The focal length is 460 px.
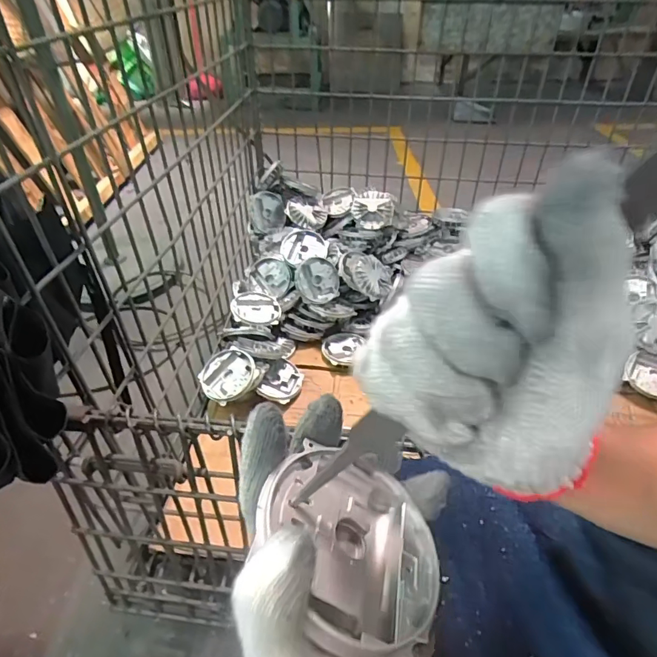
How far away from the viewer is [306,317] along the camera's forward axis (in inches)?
42.04

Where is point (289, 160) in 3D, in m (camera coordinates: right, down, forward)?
(-0.116, -0.501, 1.366)

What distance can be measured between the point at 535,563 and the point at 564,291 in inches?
10.03

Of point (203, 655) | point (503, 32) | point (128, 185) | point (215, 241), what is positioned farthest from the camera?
point (128, 185)

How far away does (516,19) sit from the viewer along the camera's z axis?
1.197 m

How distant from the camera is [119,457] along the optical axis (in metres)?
0.510

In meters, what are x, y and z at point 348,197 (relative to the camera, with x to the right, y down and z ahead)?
(0.056, -0.372, 1.303)

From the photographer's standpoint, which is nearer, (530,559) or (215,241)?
(530,559)

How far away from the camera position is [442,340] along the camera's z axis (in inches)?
6.75

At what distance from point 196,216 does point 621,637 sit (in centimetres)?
85.4

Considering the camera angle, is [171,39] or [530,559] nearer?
[530,559]

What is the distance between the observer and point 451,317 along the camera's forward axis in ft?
0.549

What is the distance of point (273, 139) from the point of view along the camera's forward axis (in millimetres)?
1323

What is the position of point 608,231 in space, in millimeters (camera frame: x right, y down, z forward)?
(91, -32, 149)

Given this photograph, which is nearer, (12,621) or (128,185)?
(12,621)

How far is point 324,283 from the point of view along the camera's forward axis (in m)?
1.083

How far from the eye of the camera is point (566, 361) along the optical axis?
0.556 feet

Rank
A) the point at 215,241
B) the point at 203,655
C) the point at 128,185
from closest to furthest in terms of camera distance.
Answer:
the point at 203,655 < the point at 215,241 < the point at 128,185

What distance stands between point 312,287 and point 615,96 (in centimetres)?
92.4

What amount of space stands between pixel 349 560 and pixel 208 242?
2.734 ft

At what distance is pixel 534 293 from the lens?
15.8cm

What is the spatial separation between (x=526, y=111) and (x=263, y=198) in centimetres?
73.3

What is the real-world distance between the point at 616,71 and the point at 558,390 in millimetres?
1260
